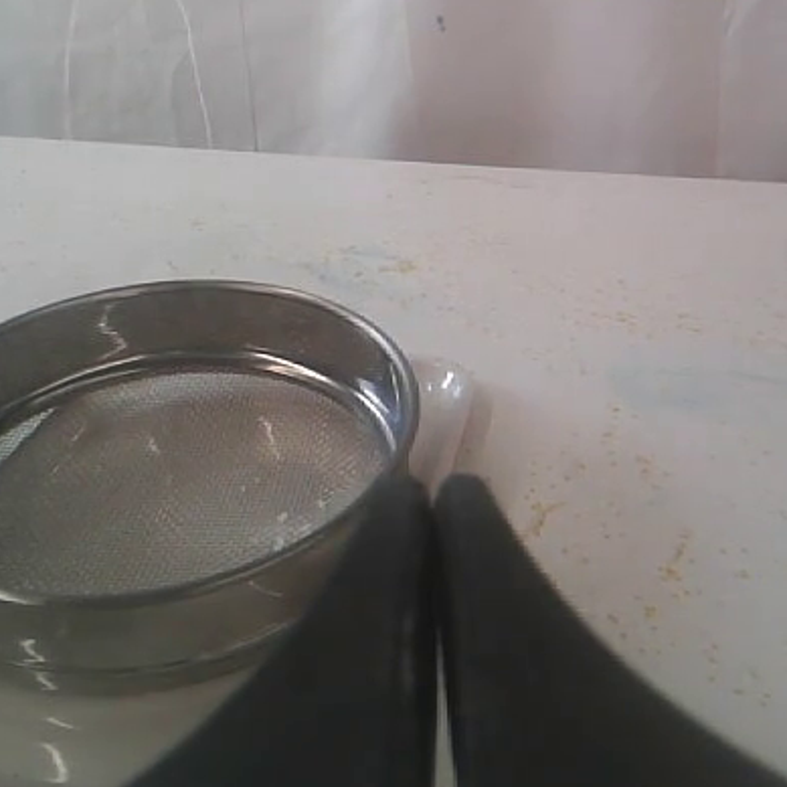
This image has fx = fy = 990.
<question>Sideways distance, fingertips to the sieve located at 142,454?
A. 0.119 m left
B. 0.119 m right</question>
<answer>A. 0.119 m left</answer>
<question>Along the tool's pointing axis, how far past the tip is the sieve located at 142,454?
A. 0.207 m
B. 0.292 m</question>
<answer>B. 0.292 m</answer>
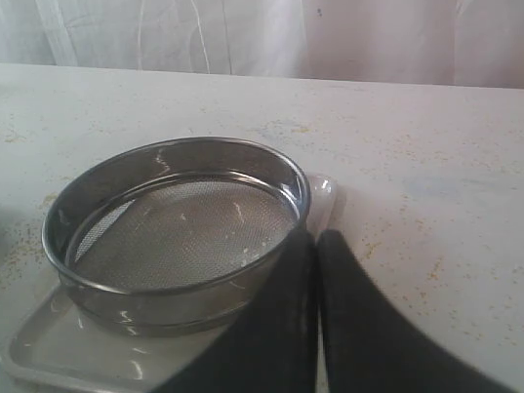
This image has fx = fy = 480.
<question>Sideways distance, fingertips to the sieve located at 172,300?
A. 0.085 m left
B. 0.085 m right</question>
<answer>A. 0.085 m left</answer>
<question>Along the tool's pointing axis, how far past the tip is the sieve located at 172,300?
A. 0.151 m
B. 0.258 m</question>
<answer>A. 0.151 m</answer>
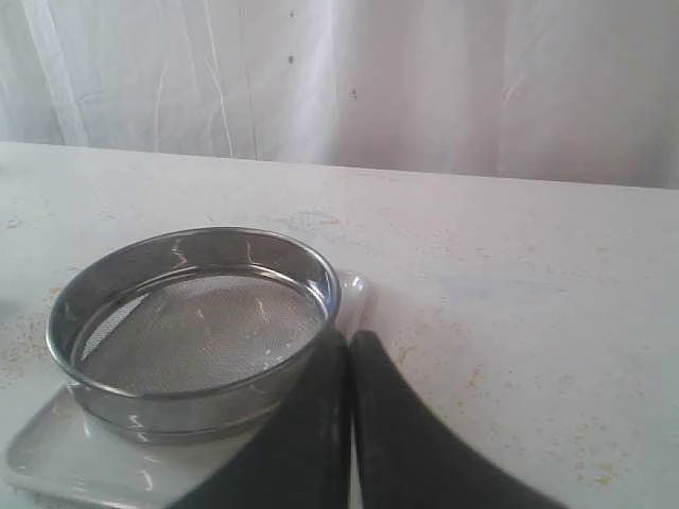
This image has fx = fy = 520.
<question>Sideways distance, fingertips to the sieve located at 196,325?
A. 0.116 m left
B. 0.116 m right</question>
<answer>A. 0.116 m left</answer>
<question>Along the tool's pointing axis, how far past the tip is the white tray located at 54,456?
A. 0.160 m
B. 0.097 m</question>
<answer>A. 0.160 m</answer>
